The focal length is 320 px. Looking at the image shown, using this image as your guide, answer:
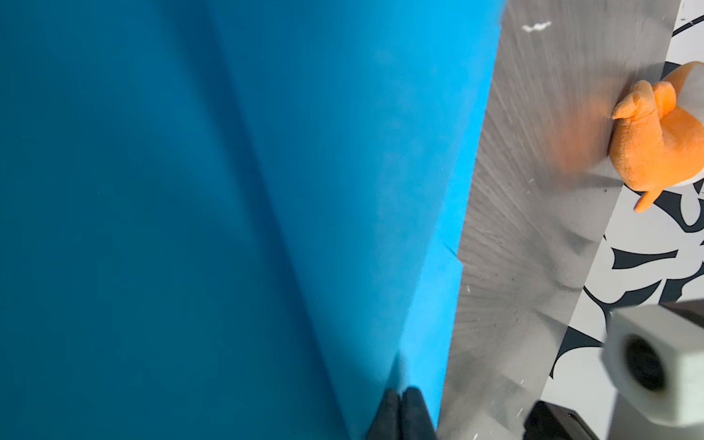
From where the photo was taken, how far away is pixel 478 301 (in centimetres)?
13.3

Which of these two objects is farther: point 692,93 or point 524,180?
point 692,93

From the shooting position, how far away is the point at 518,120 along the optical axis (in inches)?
4.06

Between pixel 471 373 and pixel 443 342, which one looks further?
pixel 471 373

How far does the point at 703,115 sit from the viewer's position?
0.866 ft

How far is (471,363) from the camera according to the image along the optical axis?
0.155 m

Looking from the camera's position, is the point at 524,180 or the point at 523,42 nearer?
the point at 523,42

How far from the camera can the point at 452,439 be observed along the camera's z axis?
0.569 ft

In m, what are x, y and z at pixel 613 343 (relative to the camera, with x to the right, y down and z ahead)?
(0.109, 0.048, 0.117)

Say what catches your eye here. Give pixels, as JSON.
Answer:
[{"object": "blue paper", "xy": [177, 201]}]

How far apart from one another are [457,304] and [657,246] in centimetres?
74.7

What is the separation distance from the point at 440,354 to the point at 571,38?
0.126 metres

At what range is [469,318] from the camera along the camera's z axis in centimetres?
13.0

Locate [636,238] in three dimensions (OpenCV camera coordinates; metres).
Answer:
(0.608, 0.037, 0.598)

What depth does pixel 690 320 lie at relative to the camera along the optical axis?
10.1 centimetres

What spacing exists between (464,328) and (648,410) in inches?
2.75

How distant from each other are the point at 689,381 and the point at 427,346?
8.7 centimetres

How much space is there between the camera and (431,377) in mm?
112
